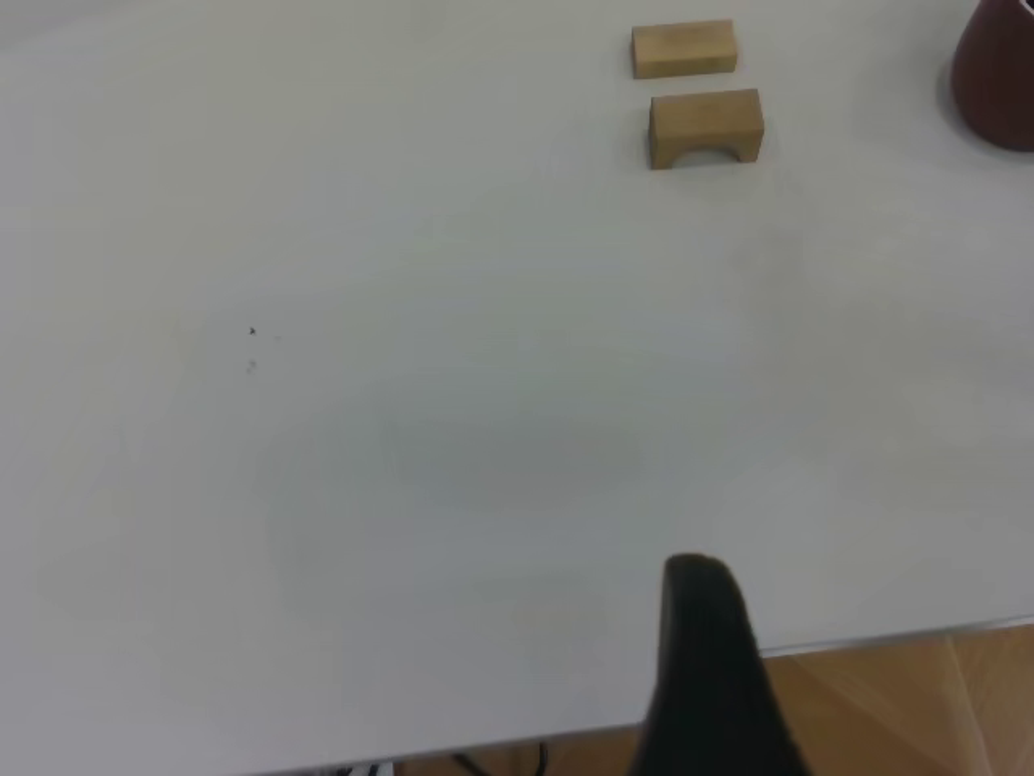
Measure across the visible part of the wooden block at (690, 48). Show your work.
Actual size ≈ 6.1 cm
Edges: (632, 53), (735, 45)
Size in pixels = sqrt((735 - 632)^2 + (53 - 45)^2) = 103 px
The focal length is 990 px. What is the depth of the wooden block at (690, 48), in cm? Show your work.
Distance from the camera = focal length * actual size / size in pixels = 990 * 6.1 / 103 = 58.6 cm
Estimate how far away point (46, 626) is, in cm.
47.9
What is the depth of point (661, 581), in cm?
11.5
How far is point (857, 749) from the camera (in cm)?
103.7
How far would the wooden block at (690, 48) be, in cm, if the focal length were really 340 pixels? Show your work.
Distance from the camera = focal length * actual size / size in pixels = 340 * 6.1 / 103 = 20.1 cm
